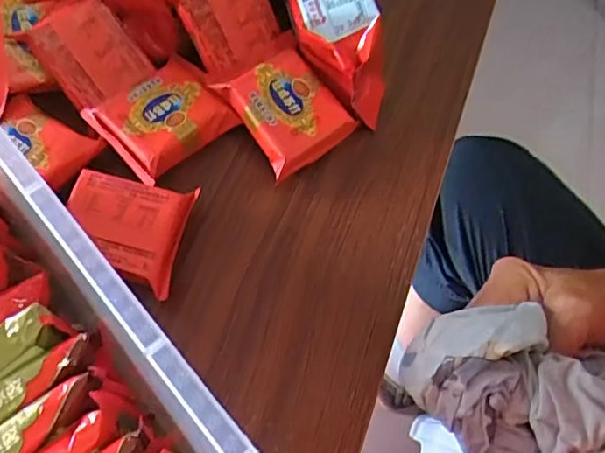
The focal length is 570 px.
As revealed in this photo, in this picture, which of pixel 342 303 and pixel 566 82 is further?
pixel 566 82

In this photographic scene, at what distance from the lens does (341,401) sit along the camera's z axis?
31.0 centimetres

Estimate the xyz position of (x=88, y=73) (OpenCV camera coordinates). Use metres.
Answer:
(-0.136, -0.098, 0.358)

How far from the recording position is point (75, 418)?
236 mm

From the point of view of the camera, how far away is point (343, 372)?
319 mm

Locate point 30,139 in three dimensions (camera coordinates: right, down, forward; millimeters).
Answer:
(-170, -55, 351)

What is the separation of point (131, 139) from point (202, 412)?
224 mm

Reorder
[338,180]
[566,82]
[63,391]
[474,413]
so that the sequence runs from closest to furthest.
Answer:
[63,391]
[474,413]
[338,180]
[566,82]

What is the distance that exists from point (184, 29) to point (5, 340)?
22.8 centimetres

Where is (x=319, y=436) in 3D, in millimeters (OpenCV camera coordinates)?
(9, 109, 295)

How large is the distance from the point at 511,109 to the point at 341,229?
796mm

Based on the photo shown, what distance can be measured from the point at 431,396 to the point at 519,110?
34.35 inches

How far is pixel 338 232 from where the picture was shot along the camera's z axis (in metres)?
0.35

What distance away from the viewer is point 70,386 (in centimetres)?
23.4

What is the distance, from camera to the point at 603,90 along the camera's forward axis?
3.353 ft

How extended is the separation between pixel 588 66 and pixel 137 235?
3.298 feet

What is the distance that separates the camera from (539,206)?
0.51m

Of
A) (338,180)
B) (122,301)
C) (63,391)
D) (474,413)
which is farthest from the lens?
(338,180)

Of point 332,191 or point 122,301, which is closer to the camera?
point 122,301

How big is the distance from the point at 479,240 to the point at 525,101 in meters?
0.61

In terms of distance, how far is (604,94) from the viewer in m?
1.02

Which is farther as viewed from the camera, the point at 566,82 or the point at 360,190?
the point at 566,82

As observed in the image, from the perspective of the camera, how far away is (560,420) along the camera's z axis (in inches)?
10.78
